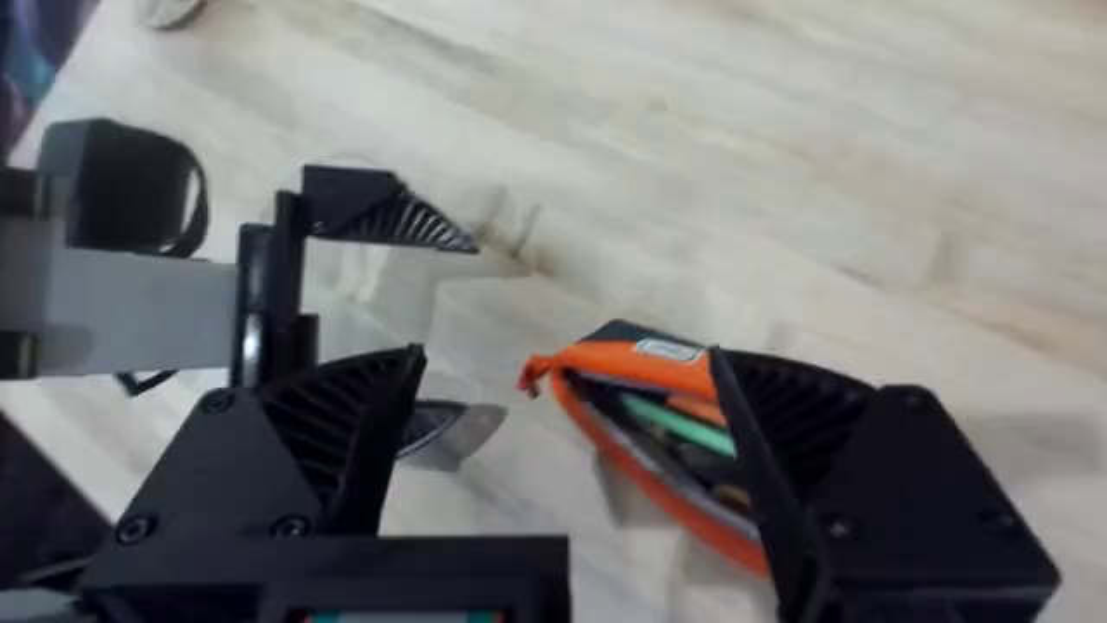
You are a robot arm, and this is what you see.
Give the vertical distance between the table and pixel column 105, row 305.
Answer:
It's 21.8 centimeters up.
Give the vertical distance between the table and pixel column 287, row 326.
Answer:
Its height is 13.7 centimeters.
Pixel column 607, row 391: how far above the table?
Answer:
Its height is 4.5 centimeters.
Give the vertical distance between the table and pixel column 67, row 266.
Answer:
Its height is 23.6 centimeters.
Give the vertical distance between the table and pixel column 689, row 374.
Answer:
It's 7.3 centimeters up.
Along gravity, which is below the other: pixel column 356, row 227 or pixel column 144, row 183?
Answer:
Pixel column 356, row 227 is lower.
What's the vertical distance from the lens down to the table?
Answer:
The camera is at 41.5 centimeters.
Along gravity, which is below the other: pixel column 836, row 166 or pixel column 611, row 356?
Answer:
Pixel column 836, row 166 is lower.
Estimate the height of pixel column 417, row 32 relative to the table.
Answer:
Its height is 0.0 centimeters.
